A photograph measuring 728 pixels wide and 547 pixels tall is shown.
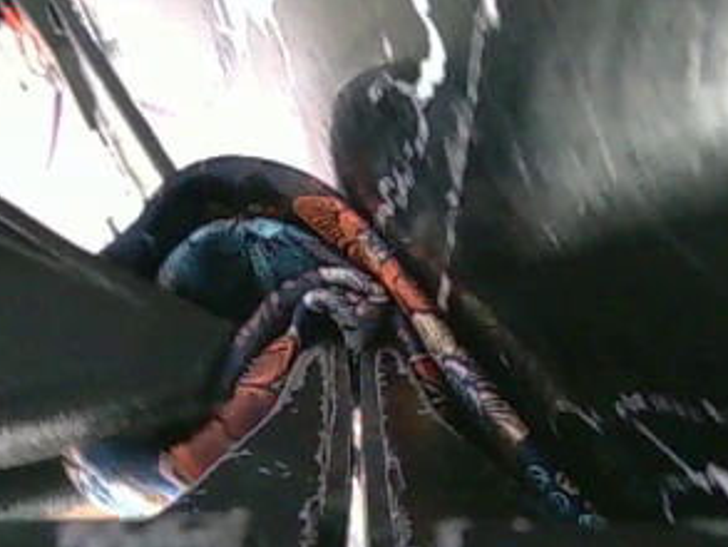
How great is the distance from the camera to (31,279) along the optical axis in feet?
0.446

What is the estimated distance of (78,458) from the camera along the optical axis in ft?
0.467

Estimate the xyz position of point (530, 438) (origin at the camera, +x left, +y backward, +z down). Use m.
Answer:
(-0.020, -0.116, 0.019)

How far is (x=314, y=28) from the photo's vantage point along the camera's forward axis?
112 mm

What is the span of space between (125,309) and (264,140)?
47 mm

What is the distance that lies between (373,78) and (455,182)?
1.5cm

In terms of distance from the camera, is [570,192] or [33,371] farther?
[33,371]

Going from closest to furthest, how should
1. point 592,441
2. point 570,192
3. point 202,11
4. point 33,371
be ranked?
point 570,192 < point 592,441 < point 33,371 < point 202,11

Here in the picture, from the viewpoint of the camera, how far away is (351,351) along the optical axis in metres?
0.135

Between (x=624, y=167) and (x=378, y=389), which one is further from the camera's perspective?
(x=378, y=389)

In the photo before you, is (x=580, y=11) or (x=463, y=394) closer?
(x=580, y=11)

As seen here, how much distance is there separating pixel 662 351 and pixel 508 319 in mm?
29

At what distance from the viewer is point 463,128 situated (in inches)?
3.52

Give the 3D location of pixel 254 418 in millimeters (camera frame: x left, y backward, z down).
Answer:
(14, -126, 19)

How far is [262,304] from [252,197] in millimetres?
20

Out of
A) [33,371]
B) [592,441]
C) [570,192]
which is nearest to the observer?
[570,192]

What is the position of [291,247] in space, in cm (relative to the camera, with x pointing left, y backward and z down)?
(1.0, -14.1, -0.4)

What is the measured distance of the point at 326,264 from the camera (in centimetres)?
13.8

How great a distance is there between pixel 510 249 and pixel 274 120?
2.74 inches

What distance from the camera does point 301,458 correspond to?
96 millimetres

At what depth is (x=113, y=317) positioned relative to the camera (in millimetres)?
134

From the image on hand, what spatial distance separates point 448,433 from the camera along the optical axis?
10.3 centimetres
